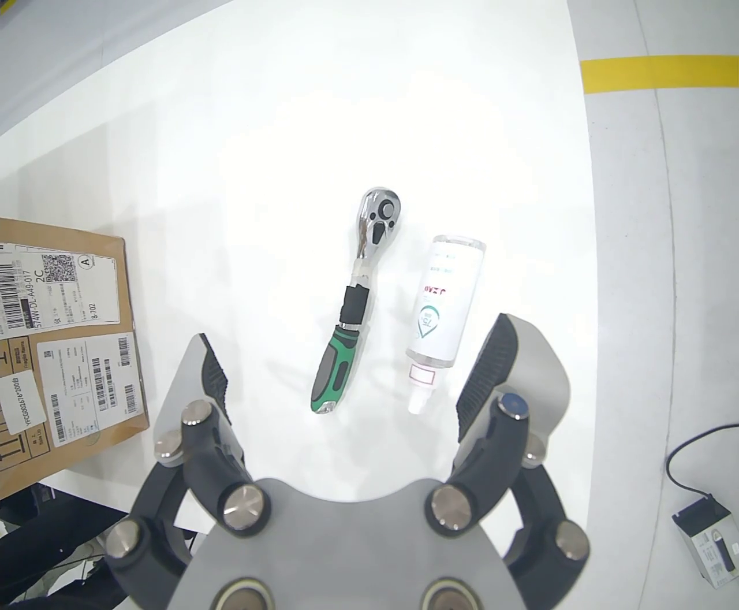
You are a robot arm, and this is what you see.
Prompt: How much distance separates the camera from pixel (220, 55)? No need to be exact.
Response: 269 mm

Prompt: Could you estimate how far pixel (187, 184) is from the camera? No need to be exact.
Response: 293 mm

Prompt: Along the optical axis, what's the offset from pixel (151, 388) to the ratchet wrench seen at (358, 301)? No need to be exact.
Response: -91 mm

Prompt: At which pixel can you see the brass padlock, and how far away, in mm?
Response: The camera can't see the brass padlock from here.

